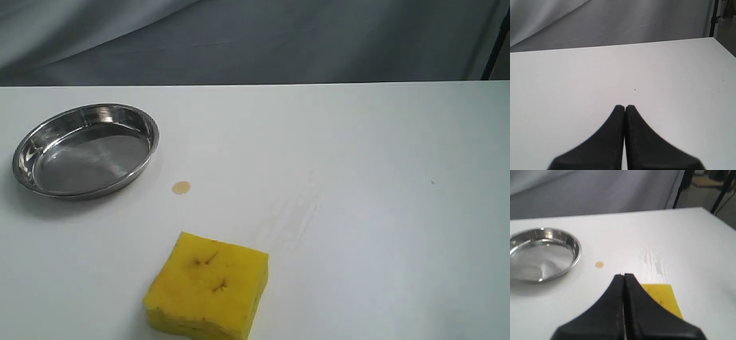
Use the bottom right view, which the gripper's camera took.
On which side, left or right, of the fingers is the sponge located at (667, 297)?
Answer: Right.
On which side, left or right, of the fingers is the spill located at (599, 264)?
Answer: Left.
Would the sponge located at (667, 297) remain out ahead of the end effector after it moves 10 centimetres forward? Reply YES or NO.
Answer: YES.
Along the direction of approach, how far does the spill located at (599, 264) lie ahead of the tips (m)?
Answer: Around 0.391 metres.
